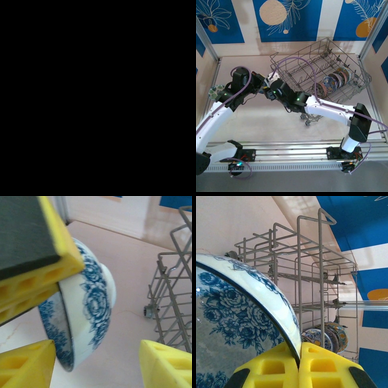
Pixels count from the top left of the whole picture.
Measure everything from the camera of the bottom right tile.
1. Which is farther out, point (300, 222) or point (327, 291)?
point (327, 291)
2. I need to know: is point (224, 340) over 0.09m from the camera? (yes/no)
yes
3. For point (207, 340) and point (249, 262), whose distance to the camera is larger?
point (249, 262)
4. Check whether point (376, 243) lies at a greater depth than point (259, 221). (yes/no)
yes
